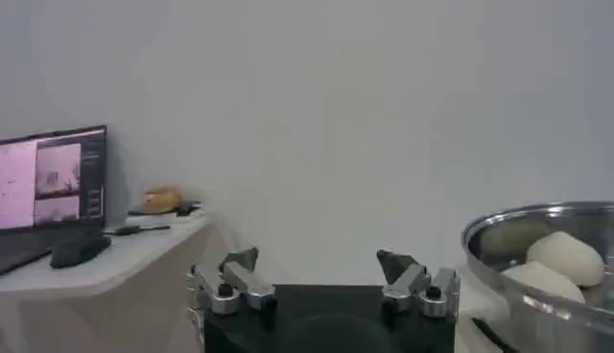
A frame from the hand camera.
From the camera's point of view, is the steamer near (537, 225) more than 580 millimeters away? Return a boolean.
false
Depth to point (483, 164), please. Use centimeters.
Close to 64.1 centimeters.
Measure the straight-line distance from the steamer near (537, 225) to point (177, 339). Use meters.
I'd say 0.874 meters.
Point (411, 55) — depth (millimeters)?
Its depth is about 643 millimeters.
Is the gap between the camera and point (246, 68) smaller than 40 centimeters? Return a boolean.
false
